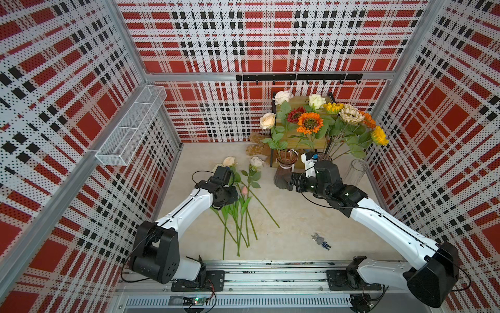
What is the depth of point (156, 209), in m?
1.005
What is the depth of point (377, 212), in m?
0.493
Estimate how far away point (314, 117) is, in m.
0.725
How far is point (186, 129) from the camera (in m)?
1.216
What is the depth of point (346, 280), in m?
0.736
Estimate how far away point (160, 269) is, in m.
0.426
